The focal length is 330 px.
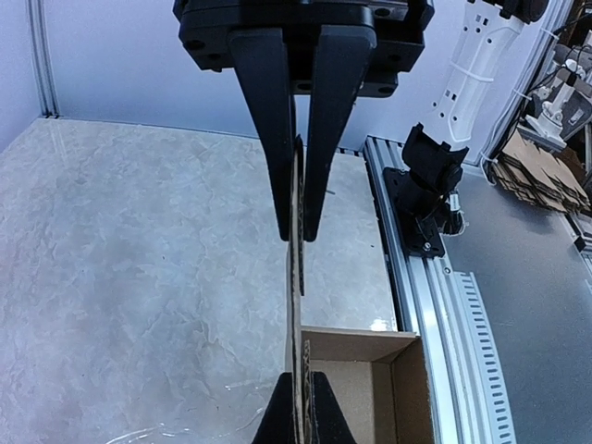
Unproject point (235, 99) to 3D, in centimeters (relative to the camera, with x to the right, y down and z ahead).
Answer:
(-12.0, -24.1, 60.2)

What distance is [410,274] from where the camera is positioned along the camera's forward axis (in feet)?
1.42

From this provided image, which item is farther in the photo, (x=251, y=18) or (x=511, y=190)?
(x=511, y=190)

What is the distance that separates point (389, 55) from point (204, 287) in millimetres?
312

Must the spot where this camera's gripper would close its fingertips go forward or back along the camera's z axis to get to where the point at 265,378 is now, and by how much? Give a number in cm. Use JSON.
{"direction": "forward", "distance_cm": 20.4}

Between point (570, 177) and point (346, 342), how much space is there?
37.44 inches

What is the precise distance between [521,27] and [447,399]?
0.43m

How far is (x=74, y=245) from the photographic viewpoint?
1.160ft

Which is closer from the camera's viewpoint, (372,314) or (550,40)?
(372,314)

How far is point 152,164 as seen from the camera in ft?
1.60

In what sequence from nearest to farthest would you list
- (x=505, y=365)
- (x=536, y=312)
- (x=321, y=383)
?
1. (x=321, y=383)
2. (x=505, y=365)
3. (x=536, y=312)

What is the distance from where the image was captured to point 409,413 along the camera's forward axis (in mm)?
233

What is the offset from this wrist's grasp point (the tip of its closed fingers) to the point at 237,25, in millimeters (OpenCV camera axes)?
(-21, -117, 1)

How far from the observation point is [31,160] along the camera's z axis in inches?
17.38

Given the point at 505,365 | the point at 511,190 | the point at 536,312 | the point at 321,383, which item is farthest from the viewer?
the point at 511,190

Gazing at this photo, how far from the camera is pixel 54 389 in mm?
232

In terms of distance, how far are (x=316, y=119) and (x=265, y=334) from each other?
0.907ft

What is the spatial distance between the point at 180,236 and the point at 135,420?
23.1 cm

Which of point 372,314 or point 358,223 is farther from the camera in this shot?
point 358,223

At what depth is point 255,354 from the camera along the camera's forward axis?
1.033ft

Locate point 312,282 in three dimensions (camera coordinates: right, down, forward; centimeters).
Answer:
(1.8, 7.2, 39.1)

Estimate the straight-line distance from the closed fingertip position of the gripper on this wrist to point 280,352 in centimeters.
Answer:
24.3

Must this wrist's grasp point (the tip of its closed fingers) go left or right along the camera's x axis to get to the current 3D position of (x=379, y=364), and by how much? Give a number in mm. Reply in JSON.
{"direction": "right", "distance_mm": 77}

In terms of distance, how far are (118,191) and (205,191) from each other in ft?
0.44

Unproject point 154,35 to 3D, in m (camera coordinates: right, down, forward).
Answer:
(-0.265, -0.349, 0.501)

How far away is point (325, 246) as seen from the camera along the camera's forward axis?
435 millimetres

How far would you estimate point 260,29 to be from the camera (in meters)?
0.09
